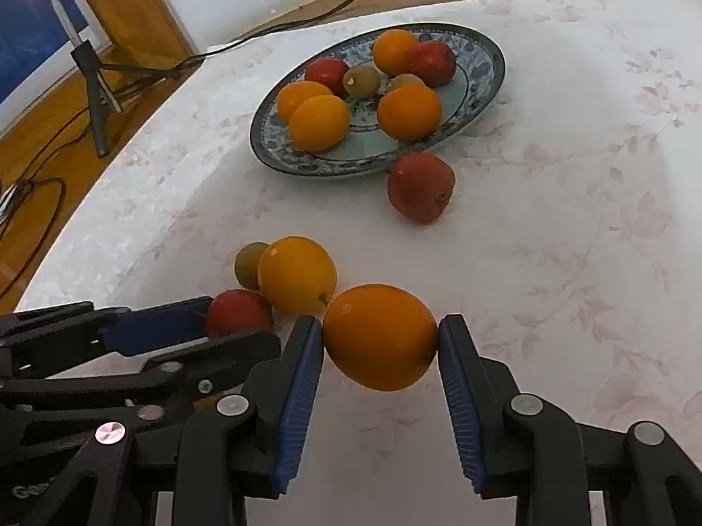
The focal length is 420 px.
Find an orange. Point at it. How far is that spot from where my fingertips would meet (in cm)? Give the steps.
Where the fingertips would meet: pixel (385, 335), depth ≈ 12.9 cm
Orange: pixel (380, 334), depth ≈ 11.0 cm
Ahead = object depth - fingertip depth = 11.0 - 12.9 = -1.9 cm
Right of the fingertips ≈ -0.2 cm
Down from the fingertips ≈ -0.6 cm
Distance = √(ahead² + right² + down²) = √((-1.9)² + (-0.2)² + (-0.6)²) = 2.0 cm
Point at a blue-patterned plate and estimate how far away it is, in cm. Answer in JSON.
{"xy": [473, 88], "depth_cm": 24.9}
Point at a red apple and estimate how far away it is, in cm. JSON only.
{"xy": [432, 60], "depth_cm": 24.8}
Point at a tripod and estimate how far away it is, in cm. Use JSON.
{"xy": [98, 94], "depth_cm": 42.9}
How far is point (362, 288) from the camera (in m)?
0.121
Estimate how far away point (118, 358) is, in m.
0.198
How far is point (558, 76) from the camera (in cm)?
24.3
